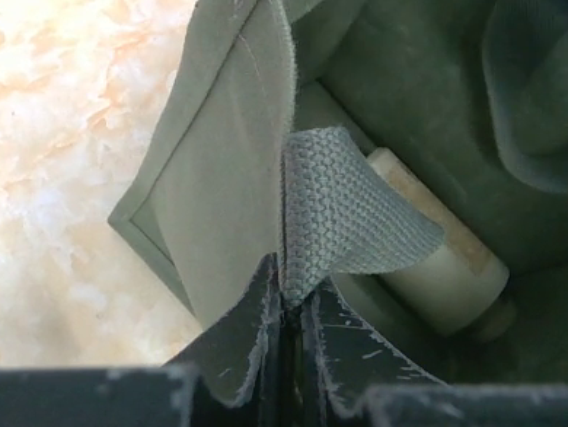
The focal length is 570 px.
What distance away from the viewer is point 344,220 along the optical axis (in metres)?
0.138

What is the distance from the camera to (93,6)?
1.428 ft

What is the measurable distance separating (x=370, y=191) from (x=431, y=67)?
0.225 m

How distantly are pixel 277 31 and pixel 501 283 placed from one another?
11.59 inches

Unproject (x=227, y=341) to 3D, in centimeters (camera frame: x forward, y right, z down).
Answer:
(9.2, -0.9, 2.1)

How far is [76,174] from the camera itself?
0.399m

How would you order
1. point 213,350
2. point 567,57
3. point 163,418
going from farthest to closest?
point 567,57 > point 213,350 > point 163,418

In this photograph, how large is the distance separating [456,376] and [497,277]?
0.076 m

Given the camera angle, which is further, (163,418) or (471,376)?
(471,376)

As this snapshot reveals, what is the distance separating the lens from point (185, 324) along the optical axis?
1.283 feet

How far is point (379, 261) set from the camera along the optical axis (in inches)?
5.99

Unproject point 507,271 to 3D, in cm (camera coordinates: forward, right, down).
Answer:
(38.5, 15.2, 4.0)

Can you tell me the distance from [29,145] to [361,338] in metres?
0.364

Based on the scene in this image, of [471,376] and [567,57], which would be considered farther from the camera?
[471,376]

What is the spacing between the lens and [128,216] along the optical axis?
0.392 meters

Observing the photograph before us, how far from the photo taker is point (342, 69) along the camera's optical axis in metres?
0.395

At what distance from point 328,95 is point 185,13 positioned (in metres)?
0.137

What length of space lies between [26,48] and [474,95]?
1.038 feet

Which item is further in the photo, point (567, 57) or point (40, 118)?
point (40, 118)

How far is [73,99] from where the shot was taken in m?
0.413

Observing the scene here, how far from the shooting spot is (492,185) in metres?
0.359

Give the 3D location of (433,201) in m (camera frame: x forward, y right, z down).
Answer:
(0.387, 0.102, -0.008)

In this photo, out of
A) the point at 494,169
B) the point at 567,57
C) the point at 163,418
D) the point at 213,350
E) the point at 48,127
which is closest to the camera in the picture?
the point at 163,418
